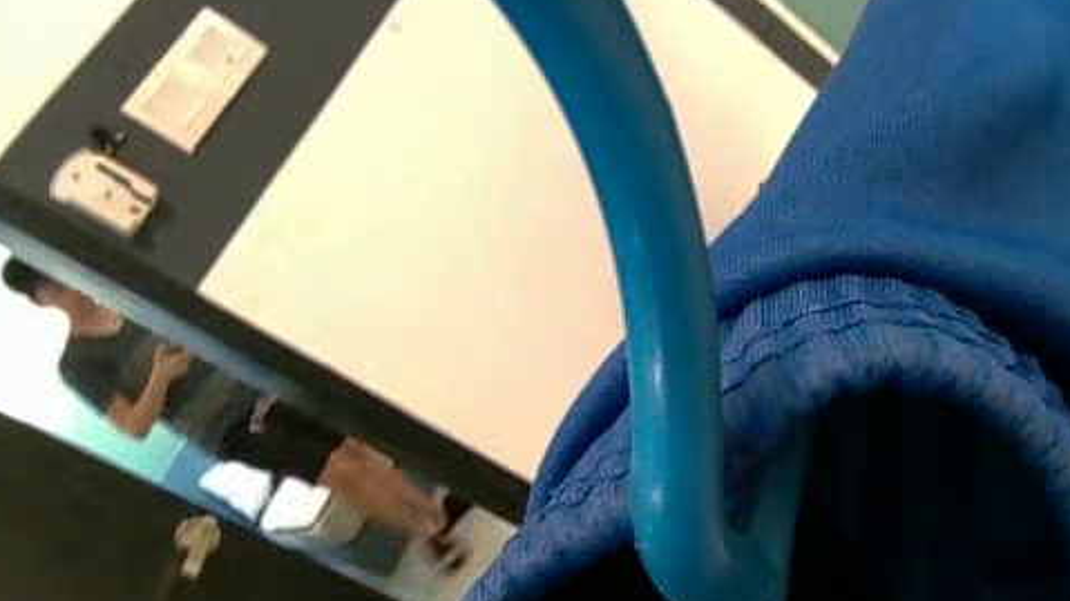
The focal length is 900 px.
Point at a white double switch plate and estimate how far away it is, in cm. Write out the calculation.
Position in the image: (182, 97)
Endpoints: (156, 132), (236, 25)
Size in the image = √((236 - 156)² + (132 - 25)²) = 134 px
Actual size ≈ 15.3 cm
Depth = focal length × actual size / size in the image = 900 × 15.3 / 134 = 102.8 cm
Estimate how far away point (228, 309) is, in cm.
95.4
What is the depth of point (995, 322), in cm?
7.9
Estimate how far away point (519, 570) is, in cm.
6.9
